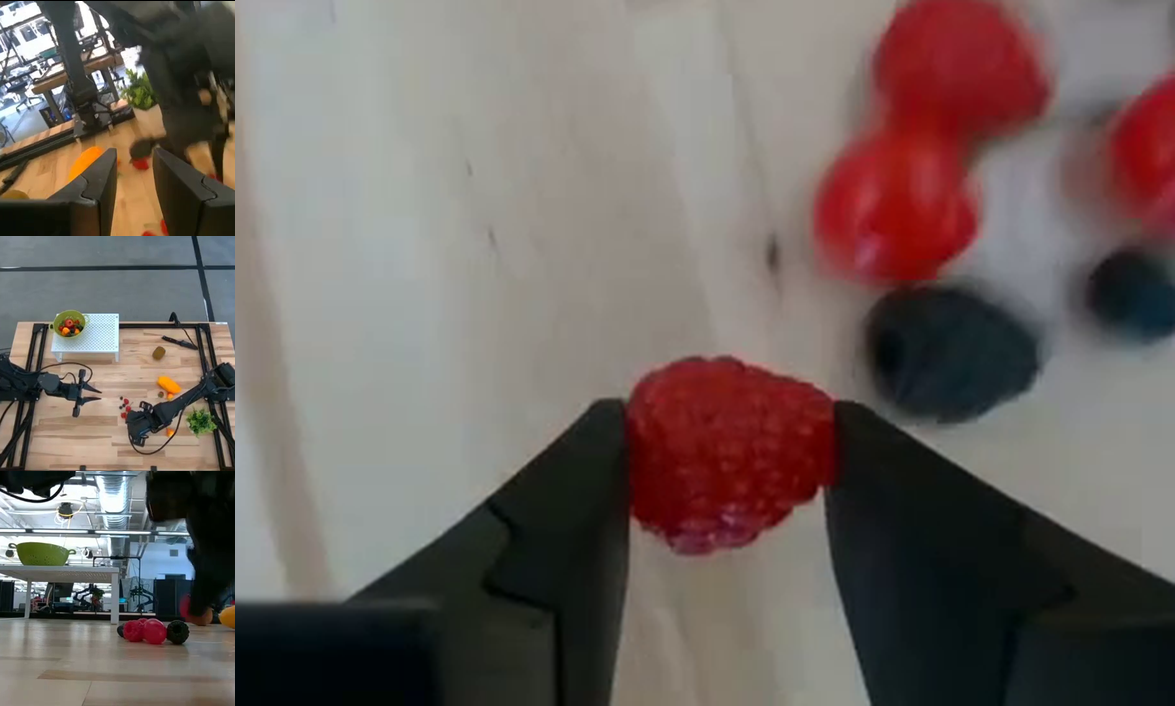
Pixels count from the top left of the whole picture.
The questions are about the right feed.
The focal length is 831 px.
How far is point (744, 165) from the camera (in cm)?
13.7
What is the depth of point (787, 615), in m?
0.135
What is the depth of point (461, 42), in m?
0.143
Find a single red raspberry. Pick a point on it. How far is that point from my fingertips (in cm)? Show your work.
Where the fingertips would meet: at (734, 433), depth ≈ 10.9 cm
Single red raspberry: at (728, 447), depth ≈ 8.8 cm
Ahead = object depth - fingertip depth = 8.8 - 10.9 = -2.1 cm
Right of the fingertips ≈ -0.3 cm
Down from the fingertips ≈ -0.2 cm
Straight-line distance = √(ahead² + right² + down²) = √((-2.1)² + (-0.3)² + (-0.2)²) = 2.1 cm
